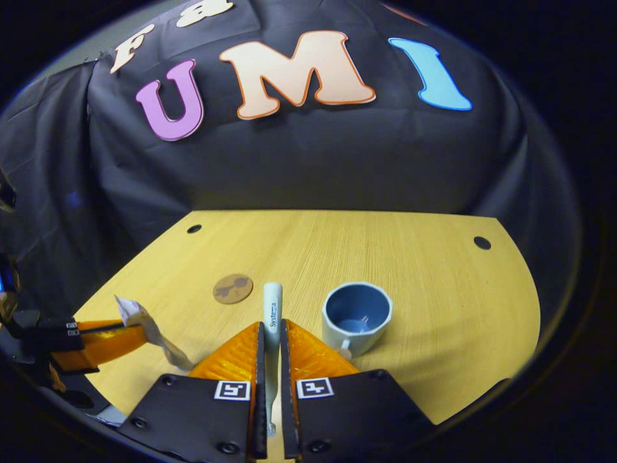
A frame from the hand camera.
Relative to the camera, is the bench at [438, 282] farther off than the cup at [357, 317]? Yep
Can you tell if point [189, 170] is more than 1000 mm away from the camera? Nope
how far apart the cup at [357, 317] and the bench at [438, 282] Approx. 193 mm
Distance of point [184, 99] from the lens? Approx. 447 mm
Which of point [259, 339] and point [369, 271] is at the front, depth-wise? Point [259, 339]
